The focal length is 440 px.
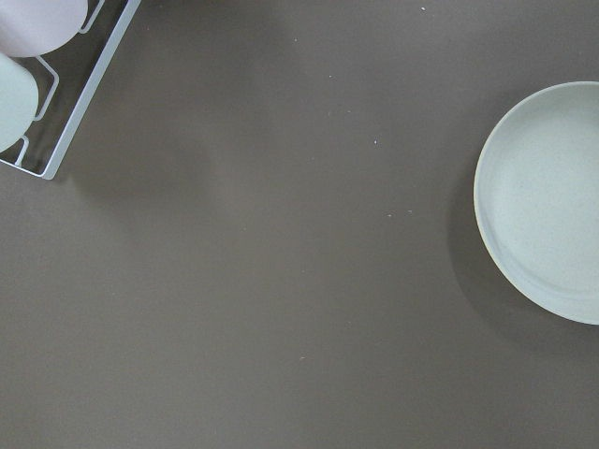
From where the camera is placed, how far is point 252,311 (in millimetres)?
365

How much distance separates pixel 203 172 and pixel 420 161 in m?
0.189

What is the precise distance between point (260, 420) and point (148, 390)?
9.5cm

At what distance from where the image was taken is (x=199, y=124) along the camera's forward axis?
0.380 meters

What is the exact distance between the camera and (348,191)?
0.376 meters

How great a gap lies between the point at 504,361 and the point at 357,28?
316mm

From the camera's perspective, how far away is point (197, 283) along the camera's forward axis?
0.366 m

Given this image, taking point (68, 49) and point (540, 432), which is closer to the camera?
point (540, 432)

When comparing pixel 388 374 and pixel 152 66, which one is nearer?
pixel 388 374

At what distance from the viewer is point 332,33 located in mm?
390

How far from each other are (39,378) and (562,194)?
1.528 ft

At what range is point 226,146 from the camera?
1.242 feet

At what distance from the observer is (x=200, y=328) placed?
363 mm

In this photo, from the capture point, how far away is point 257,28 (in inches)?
15.35

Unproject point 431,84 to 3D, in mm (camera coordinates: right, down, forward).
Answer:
(117, -127, 387)

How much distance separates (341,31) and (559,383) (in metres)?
0.356

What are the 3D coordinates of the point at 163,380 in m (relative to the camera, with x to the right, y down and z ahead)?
(-0.112, 0.126, 0.358)

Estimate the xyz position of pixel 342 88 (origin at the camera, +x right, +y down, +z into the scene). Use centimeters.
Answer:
(3.7, -12.3, 38.5)

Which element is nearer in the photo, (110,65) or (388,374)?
(388,374)

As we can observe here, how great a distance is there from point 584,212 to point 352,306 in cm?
21.5

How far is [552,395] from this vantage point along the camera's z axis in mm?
361
